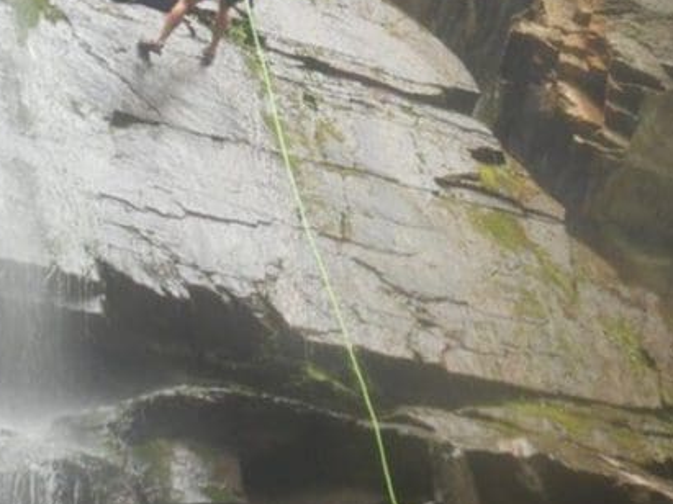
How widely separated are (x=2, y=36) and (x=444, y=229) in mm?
4133

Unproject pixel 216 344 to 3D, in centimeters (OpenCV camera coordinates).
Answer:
(-85, 65, 828)

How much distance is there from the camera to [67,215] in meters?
8.31

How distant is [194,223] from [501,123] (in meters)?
5.67

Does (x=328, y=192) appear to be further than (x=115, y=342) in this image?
Yes

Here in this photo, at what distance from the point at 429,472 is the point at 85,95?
13.4 feet

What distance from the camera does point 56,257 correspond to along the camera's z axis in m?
7.95

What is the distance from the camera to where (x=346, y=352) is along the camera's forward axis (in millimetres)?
8533

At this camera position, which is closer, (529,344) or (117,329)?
(117,329)

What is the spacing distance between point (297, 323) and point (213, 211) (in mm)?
1209

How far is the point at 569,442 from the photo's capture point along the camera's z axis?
8.76m

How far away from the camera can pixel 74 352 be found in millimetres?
8025

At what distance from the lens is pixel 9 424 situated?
7901 mm

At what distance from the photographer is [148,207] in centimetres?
879

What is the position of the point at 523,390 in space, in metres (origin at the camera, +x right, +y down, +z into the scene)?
(1.41, 1.04, 9.22)

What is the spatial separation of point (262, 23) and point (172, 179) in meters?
3.23

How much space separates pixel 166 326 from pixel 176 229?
86cm

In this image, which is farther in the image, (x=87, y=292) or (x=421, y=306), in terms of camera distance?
(x=421, y=306)

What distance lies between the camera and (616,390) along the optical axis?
965 cm

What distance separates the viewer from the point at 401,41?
41.6ft

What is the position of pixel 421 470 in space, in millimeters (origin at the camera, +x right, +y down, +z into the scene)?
(566, 1479, 8203)
